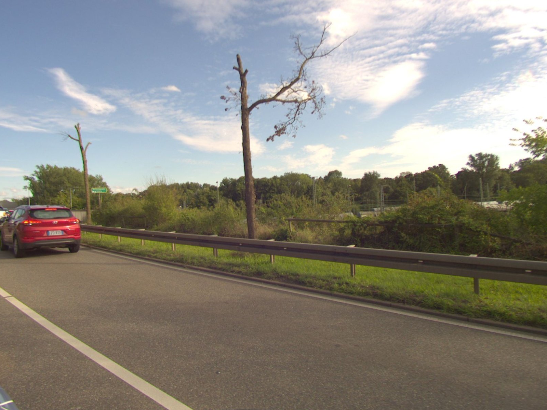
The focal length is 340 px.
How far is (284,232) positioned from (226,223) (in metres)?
4.11

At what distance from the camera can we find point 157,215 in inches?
705

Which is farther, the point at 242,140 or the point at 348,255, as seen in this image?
the point at 242,140

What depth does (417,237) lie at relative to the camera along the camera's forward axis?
9.61 metres

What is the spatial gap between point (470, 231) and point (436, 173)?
1912 mm

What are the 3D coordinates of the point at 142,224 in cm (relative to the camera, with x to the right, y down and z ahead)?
(-748, 110, 1896)

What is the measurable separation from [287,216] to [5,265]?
9657mm

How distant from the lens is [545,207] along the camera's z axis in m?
9.44

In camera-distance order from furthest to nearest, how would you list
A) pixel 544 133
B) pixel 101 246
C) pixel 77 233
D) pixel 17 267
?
1. pixel 101 246
2. pixel 77 233
3. pixel 544 133
4. pixel 17 267

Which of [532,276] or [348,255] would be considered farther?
[348,255]

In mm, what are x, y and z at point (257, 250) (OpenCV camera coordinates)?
(-373, 992, 7625)

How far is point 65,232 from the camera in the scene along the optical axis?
33.5 ft

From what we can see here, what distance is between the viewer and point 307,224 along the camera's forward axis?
39.9 feet

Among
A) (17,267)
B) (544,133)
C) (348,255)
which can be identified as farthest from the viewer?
(544,133)

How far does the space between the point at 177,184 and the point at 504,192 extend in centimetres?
1402

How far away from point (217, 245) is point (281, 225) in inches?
196

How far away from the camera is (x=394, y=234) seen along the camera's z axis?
10.2 m

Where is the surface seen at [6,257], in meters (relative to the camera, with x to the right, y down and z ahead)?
(-8.85, 1.68, 10.68)

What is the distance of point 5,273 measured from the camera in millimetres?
7811

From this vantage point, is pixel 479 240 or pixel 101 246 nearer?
pixel 479 240

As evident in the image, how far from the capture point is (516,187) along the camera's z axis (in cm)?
938

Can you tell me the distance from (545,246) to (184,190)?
49.8ft

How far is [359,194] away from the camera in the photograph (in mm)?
13803
